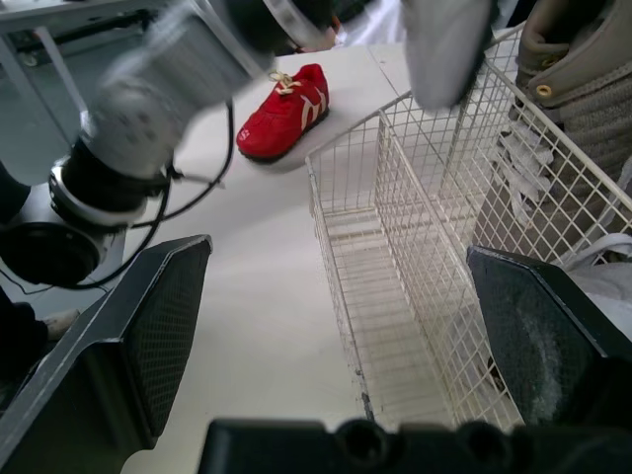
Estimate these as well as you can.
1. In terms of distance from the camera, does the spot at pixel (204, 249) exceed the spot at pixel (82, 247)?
No.
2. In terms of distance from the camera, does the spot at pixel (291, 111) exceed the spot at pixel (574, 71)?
Yes.
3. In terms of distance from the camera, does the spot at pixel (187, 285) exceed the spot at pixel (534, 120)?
No.
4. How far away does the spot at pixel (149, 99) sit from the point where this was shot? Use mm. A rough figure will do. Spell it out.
Two hundred seventeen millimetres.
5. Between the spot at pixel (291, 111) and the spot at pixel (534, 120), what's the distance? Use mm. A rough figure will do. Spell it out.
Three hundred thirteen millimetres.
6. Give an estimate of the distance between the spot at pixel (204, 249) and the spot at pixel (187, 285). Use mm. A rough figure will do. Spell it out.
Sixteen millimetres.
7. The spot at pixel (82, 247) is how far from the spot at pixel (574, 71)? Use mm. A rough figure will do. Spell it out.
Three hundred twenty-two millimetres.
